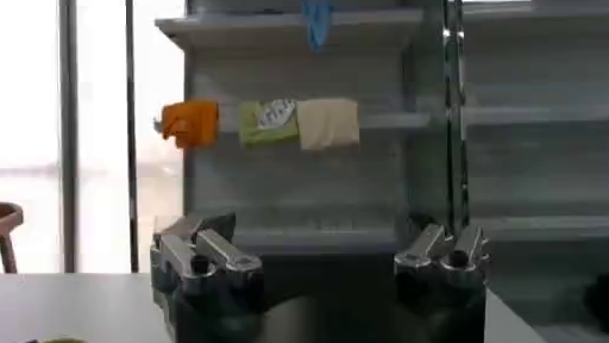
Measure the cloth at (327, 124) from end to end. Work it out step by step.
Physical size ≈ 18.7 cm
Endpoints: (299, 124), (358, 124)
Size in pixels = 358 - 299 = 59 px
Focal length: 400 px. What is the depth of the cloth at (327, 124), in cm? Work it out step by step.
Distance = focal length × physical size / size in pixels = 400 × 18.7 / 59 = 126.8 cm
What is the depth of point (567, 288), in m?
1.510
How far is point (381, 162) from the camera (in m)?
1.601
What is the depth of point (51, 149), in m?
1.955
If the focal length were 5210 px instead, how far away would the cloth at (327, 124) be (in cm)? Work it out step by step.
Distance = focal length × physical size / size in pixels = 5210 × 18.7 / 59 = 1651.3 cm
